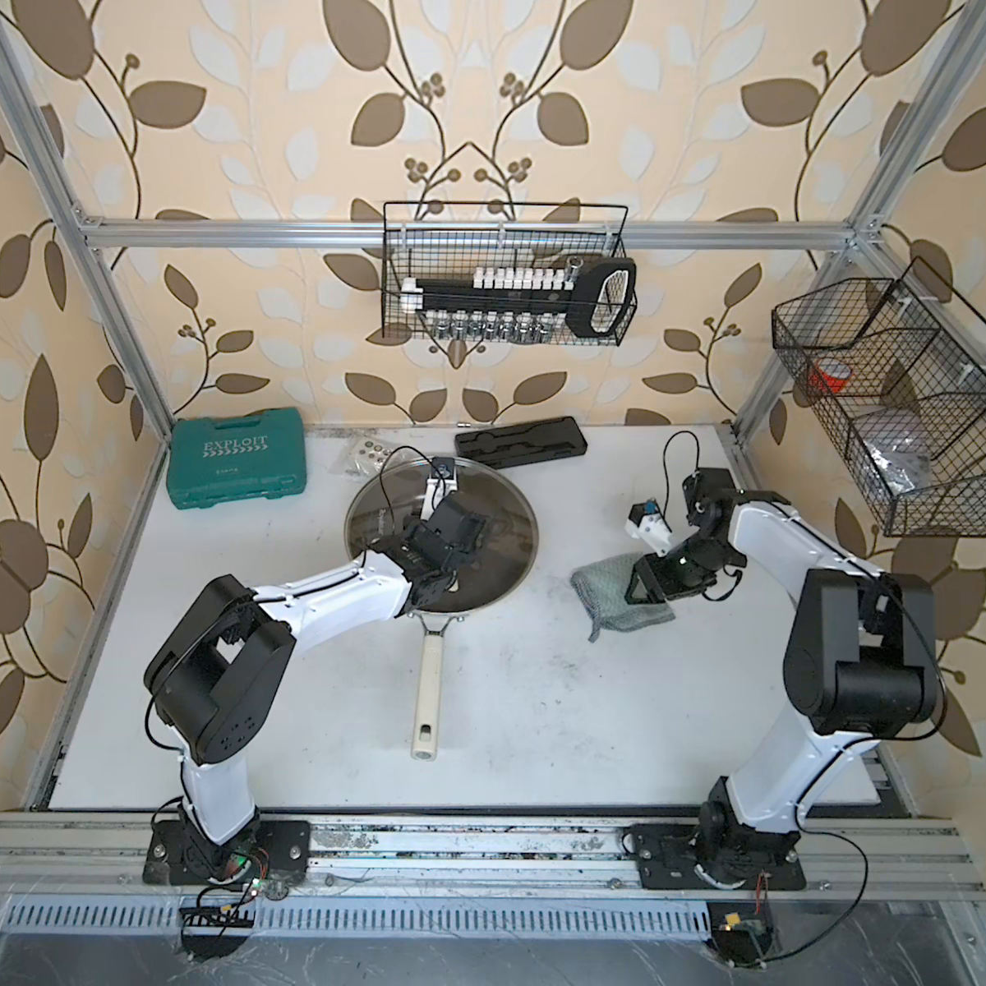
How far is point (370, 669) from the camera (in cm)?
90.6
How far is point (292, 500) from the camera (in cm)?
110.9
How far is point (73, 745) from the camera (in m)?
0.846
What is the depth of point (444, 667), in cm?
80.7
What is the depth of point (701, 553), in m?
0.785
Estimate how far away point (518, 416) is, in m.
1.229
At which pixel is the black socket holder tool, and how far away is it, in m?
(589, 297), 0.851 m
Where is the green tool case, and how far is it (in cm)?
(261, 451), 112.5 cm
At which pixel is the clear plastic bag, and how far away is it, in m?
(904, 463), 0.737 m
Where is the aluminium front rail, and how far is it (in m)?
(25, 854), 0.765 m
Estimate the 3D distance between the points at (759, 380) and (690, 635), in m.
0.540
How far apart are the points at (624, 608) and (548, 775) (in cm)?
27.9
